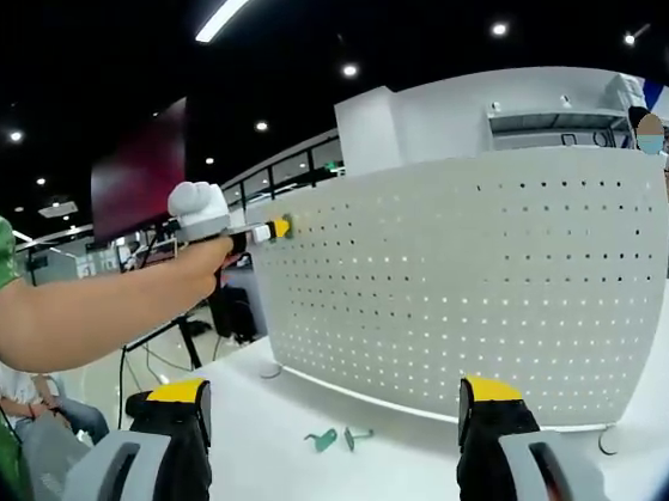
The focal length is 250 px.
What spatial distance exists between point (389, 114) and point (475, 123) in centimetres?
93.4

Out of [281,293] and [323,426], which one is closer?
[323,426]

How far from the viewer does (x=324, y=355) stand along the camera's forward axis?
0.44 m

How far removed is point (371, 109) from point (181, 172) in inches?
99.32

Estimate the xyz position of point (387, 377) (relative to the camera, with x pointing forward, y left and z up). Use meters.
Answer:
(0.360, -0.084, -0.201)

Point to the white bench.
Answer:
(281,483)

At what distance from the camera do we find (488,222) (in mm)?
238

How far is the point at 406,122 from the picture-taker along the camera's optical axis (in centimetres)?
257.4

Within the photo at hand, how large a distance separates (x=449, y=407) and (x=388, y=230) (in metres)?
0.28

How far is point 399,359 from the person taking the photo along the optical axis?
1.116 ft

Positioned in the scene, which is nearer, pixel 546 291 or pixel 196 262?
pixel 546 291

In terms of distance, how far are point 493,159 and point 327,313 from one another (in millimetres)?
338

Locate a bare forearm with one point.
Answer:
[90, 310]

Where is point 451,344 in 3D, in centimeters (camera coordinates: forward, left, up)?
(28.6, -15.2, -12.1)

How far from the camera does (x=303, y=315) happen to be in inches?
17.87

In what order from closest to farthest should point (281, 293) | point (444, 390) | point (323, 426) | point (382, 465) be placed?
point (382, 465) < point (444, 390) < point (323, 426) < point (281, 293)

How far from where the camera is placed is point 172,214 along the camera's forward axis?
0.27 m

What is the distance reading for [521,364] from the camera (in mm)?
226

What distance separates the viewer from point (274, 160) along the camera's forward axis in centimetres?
467.1
